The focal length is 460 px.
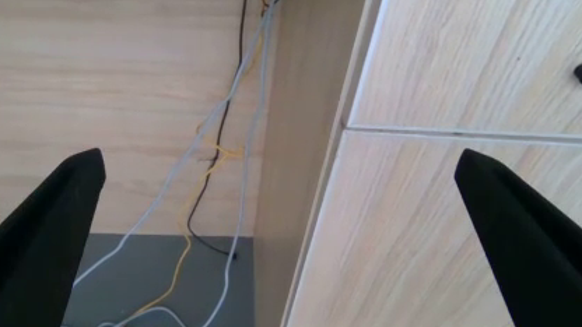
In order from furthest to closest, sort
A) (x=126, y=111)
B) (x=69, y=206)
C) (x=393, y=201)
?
(x=126, y=111) → (x=393, y=201) → (x=69, y=206)

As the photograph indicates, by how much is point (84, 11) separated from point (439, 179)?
2.452 ft

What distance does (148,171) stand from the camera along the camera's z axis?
115.0 cm

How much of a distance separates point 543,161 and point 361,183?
14.5 centimetres

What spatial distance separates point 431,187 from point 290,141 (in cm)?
30.1

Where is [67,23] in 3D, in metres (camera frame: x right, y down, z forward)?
(-0.424, -0.267, 0.878)

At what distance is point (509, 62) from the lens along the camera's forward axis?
0.326 m

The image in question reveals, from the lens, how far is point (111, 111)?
1.021 m

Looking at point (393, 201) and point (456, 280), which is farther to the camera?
point (456, 280)

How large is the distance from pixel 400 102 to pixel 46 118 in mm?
927

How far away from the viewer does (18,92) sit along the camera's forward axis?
974mm

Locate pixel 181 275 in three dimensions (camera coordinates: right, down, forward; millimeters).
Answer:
(-295, 311, 1240)

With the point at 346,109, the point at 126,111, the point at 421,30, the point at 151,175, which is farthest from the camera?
the point at 151,175

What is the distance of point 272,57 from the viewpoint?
3.045ft

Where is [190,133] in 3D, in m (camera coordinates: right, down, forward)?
(-0.229, -0.064, 1.076)

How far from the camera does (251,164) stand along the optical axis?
44.92 inches

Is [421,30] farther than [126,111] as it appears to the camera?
No

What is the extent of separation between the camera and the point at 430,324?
61.5 centimetres

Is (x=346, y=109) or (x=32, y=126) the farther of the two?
(x=32, y=126)

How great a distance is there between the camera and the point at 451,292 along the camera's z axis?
1.819 feet

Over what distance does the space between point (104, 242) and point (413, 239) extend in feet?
3.451

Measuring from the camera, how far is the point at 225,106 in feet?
3.358

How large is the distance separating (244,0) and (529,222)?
2.721 ft
